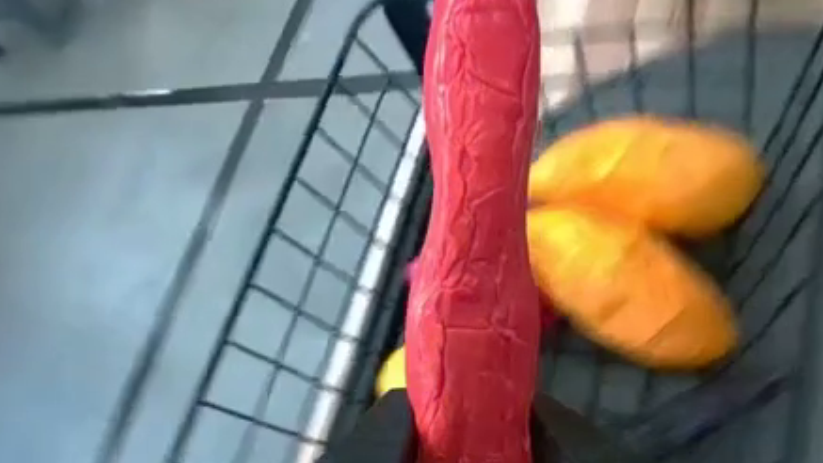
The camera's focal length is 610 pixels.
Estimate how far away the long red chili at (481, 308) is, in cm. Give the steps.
True size ≈ 2.0 cm
Endpoints: (407, 309), (539, 308)
Apparent size = sqrt((539 - 407)^2 + (309 - 308)^2) = 132 px
Depth = focal length * true size / apparent size = 610 * 2.0 / 132 = 9.2 cm
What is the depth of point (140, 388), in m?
1.718
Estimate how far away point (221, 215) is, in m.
1.854
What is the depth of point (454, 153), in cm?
9.2
